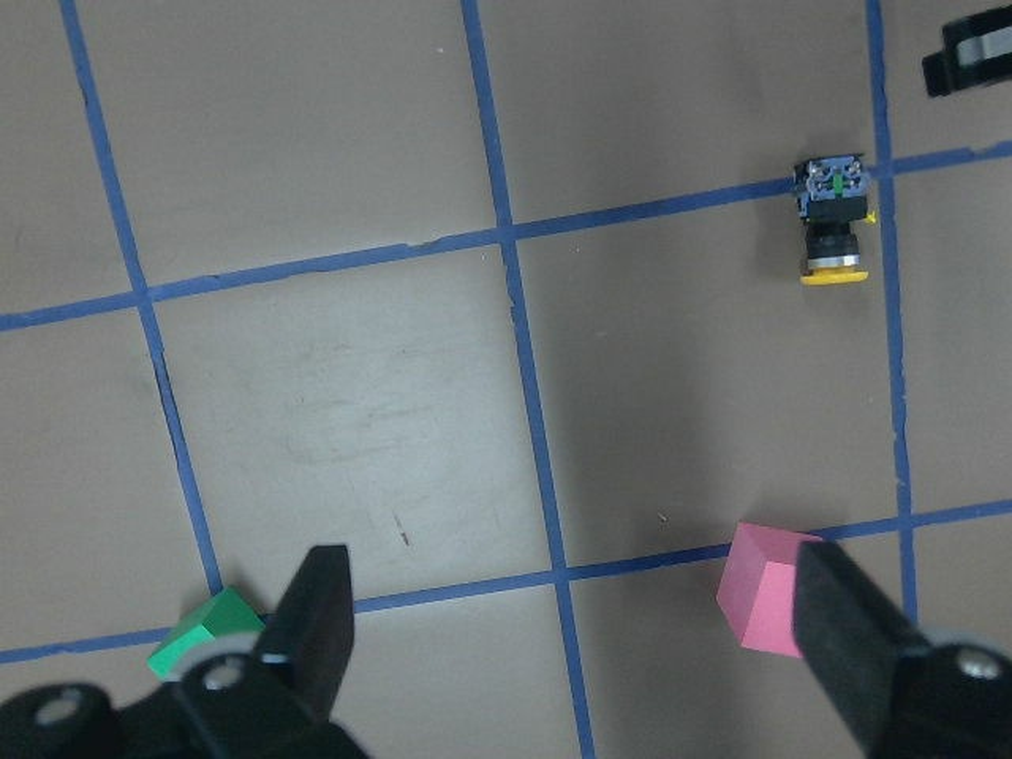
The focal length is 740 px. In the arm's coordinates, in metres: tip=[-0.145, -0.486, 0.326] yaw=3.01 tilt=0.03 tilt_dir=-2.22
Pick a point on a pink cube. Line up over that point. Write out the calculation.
Pink cube: pixel (756, 584)
Going straight down, the gripper lands at: (541, 346)
Error right in the image ≈ 0.128 m
Error up in the image ≈ -0.138 m
Image right, in the arm's axes = (cos(yaw), sin(yaw)) = (cos(3.01), sin(3.01)) = (-0.991, 0.131)
Image up, in the arm's axes = (-sin(yaw), cos(yaw)) = (-0.131, -0.991)
Move = error right * image right + error up * image up = 0.128 * (-0.991, 0.131) + (-0.138) * (-0.131, -0.991) = (-0.109, 0.154) m
New position = tip + move = (-0.145, -0.486) + (-0.109, 0.154) = (-0.254, -0.332) m
Distance to move = sqrt((-0.109)^2 + 0.154^2) = 0.189 m
Lined up before the move (within 0.02 m)? 0.189 >= 0.02, so no
